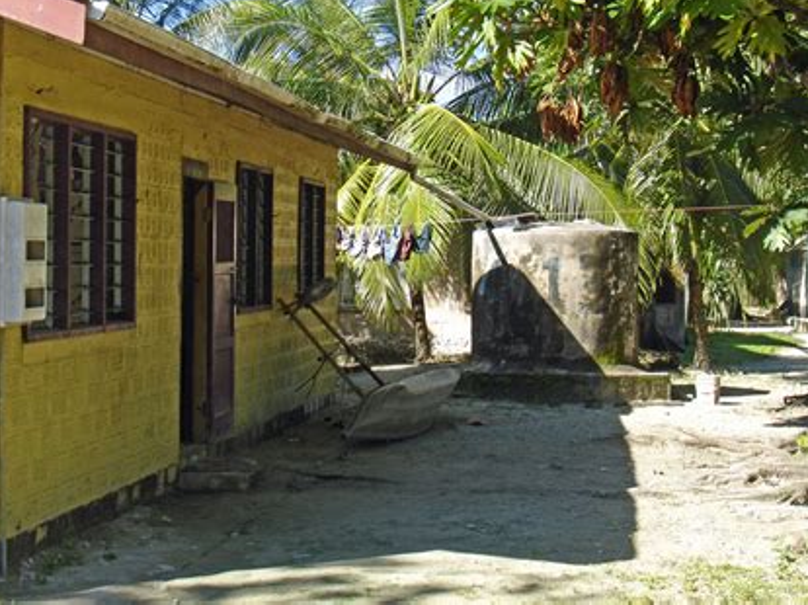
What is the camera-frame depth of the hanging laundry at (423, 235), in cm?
1585.2
